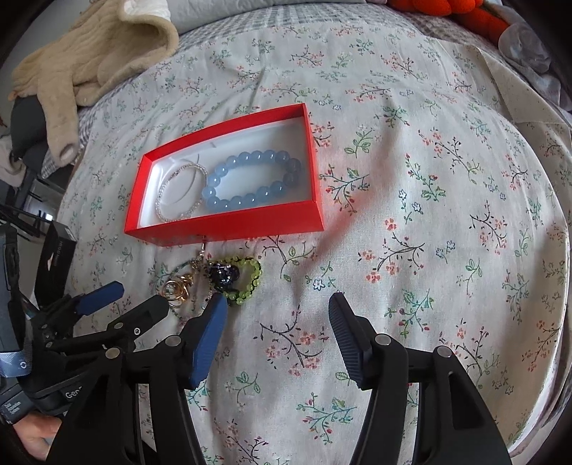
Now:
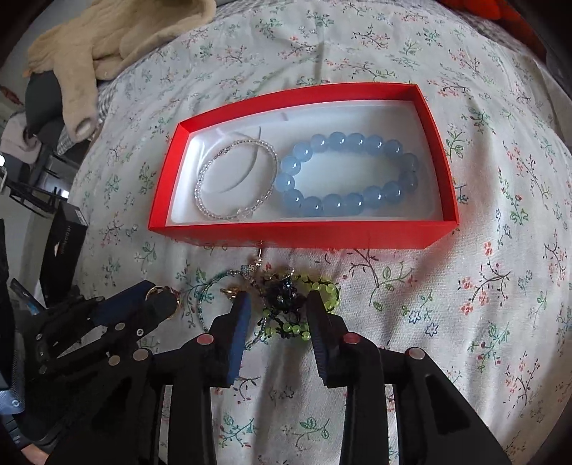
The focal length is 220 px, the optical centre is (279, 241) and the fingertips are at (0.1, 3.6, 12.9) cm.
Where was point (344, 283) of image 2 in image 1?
[259, 261]
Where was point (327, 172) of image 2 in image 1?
[237, 182]
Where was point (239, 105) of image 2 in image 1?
[185, 139]
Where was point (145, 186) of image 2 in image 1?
[123, 204]
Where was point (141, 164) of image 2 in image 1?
[119, 186]
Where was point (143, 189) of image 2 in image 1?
[121, 207]
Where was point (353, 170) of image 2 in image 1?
[253, 177]
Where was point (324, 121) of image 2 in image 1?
[239, 144]
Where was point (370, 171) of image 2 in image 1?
[264, 176]
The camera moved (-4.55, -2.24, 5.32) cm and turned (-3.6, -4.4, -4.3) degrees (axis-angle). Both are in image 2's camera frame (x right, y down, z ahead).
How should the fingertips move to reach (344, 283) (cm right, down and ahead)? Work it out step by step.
Match in image 1: (259, 261)
Lens distortion: small
Without the rotation = (259, 261) rotated by (3.6, 4.4, 4.3) degrees = (275, 246)
Disparity in x = 275 - 344 = -69 px
Pixels from centre = 275 - 279 = -4 px
Depth = (focal length · move right - pixels from centre · move ahead) / disparity = (220 · (-4.55) - (-4) · 5.32) / (-69) = (-1001 - (-21.28)) / (-69) = -979.72 / (-69) = 14.2 cm
Right of the camera = (x - centre x) · depth / focal length = (344 - 279) · 14.2 / 220 = 4.2 cm
Down from the camera = (y - centre y) · depth / focal length = (283 - 241) · 14.2 / 220 = 2.7 cm
Offset = (right, down, depth) - fingertips = (4.2, 2.7, 14.2) - (0.1, 3.6, 12.9) = (4.1, -0.9, 1.3) cm
Between the fingers? maybe
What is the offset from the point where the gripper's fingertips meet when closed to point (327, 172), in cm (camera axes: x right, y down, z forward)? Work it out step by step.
Match in image 1: (237, 182)
Lens distortion: small
Without the rotation = (237, 182) rotated by (3.6, 4.4, 4.3) degrees = (259, 165)
Disparity in x = 259 - 327 = -68 px
Pixels from centre = 259 - 279 = -20 px
Depth = (focal length · move right - pixels from centre · move ahead) / disparity = (220 · (-4.55) - (-20) · 5.32) / (-68) = (-1001 - (-106.4)) / (-68) = -894.6 / (-68) = 13.2 cm
Right of the camera ≈ 3.0 cm
Down from the camera ≈ -4.3 cm
Offset = (right, down, depth) - fingertips = (3.0, -4.3, 13.2) - (0.1, 3.6, 12.9) = (2.9, -7.9, 0.3) cm
Between the fingers? no
